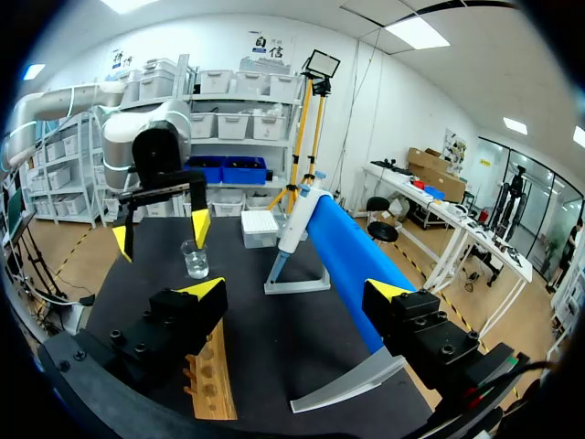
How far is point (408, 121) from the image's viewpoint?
8.300ft

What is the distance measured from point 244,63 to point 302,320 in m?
2.42

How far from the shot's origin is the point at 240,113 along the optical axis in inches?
56.63

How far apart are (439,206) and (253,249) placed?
1650 millimetres

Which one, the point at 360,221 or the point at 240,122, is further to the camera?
the point at 360,221

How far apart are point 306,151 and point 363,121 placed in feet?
3.17

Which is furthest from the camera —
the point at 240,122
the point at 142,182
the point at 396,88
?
the point at 396,88

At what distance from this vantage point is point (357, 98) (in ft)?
7.20

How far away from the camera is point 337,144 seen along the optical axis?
7.945ft

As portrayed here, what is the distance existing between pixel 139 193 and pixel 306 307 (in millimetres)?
398

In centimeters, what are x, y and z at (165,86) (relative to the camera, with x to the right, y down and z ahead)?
(-127.9, -124.3, 125.5)

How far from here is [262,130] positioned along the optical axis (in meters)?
1.60

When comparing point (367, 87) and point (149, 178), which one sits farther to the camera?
point (367, 87)

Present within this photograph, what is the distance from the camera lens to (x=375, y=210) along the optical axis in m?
1.79

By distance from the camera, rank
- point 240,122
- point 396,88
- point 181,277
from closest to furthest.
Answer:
point 181,277
point 240,122
point 396,88

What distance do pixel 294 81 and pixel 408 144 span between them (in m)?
2.28

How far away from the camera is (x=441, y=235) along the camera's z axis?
252.9 centimetres

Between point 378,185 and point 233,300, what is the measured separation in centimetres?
265.2

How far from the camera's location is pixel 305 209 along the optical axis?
0.30m

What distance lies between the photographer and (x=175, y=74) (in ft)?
3.73

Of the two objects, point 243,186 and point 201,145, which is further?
point 201,145

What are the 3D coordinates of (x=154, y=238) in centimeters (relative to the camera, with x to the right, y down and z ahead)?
(-48.6, 8.5, 52.5)

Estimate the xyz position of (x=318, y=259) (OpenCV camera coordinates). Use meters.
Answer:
(0.067, 0.140, 0.573)
